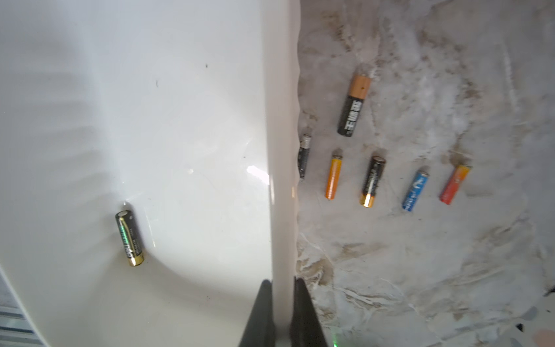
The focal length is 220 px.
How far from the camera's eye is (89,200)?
5.93 inches

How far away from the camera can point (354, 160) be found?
0.219 metres

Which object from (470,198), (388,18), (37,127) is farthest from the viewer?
(470,198)

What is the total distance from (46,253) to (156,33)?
0.428 feet

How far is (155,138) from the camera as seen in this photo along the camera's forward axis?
139 millimetres

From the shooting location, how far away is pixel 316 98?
0.629 ft

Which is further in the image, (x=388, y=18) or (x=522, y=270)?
(x=522, y=270)

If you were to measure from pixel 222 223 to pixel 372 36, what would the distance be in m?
0.177

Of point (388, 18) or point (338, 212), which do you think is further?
point (338, 212)

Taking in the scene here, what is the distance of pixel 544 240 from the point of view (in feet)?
0.913

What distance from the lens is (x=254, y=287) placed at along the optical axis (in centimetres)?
16.7

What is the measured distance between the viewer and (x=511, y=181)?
23.7 cm

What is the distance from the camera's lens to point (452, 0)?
0.163 m

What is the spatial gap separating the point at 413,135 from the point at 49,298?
0.956 ft

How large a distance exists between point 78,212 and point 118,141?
0.161 ft

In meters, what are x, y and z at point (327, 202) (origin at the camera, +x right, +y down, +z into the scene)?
(0.055, 0.029, 0.239)

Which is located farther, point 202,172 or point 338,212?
point 338,212

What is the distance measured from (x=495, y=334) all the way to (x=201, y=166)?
536 millimetres

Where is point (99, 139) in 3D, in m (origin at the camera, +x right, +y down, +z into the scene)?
(-0.113, -0.021, 0.145)

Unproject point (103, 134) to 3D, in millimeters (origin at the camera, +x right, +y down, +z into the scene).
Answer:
(-110, -23, 144)

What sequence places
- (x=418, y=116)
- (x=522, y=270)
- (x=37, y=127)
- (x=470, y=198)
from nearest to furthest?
(x=37, y=127) < (x=418, y=116) < (x=470, y=198) < (x=522, y=270)

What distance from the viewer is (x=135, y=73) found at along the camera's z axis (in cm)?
12.6

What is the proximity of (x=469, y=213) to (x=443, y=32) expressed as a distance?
0.630ft
